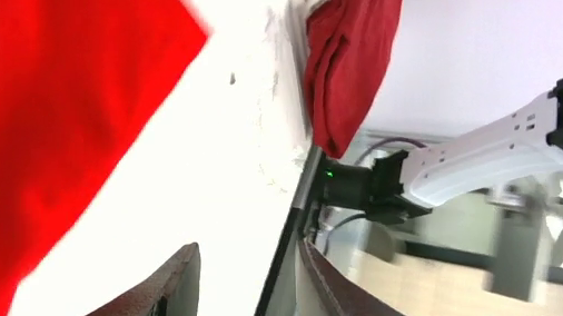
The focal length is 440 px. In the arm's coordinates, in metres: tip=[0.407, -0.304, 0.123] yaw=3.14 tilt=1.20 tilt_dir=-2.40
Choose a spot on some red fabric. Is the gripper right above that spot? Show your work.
Red fabric: pixel (39, 42)
Going straight down, the gripper lands at: (53, 219)
Gap right in the image ≈ -0.002 m
Gap up in the image ≈ 0.075 m
Image right, in the arm's axes = (cos(yaw), sin(yaw)) = (cos(3.14), sin(3.14)) = (-1.000, 0.002)
Image up, in the arm's axes = (-sin(yaw), cos(yaw)) = (-0.002, -1.000)
Move = gap right * image right + gap up * image up = -0.002 * (-1.000, 0.002) + 0.075 * (-0.002, -1.000) = (0.002, -0.075) m
Goal = tip + move = (0.407, -0.304) + (0.002, -0.075) = (0.409, -0.379) m
Distance to move = sqrt(0.002^2 + (-0.075)^2) = 0.075 m
Lined up (within 0.02 m)? 0.075 >= 0.02, so no
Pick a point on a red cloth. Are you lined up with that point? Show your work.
Red cloth: pixel (353, 26)
Going straight down, the gripper lands at: (53, 219)
Gap right in the image ≈ 0.321 m
Gap up in the image ≈ 0.128 m
Image right, in the arm's axes = (cos(yaw), sin(yaw)) = (cos(3.14), sin(3.14)) = (-1.000, 0.002)
Image up, in the arm's axes = (-sin(yaw), cos(yaw)) = (-0.002, -1.000)
Move = gap right * image right + gap up * image up = 0.321 * (-1.000, 0.002) + 0.128 * (-0.002, -1.000) = (-0.321, -0.127) m
Goal = tip + move = (0.407, -0.304) + (-0.321, -0.127) = (0.086, -0.431) m
Distance to move = sqrt((-0.321)^2 + (-0.127)^2) = 0.345 m
Lined up (within 0.02 m)? 0.345 >= 0.02, so no
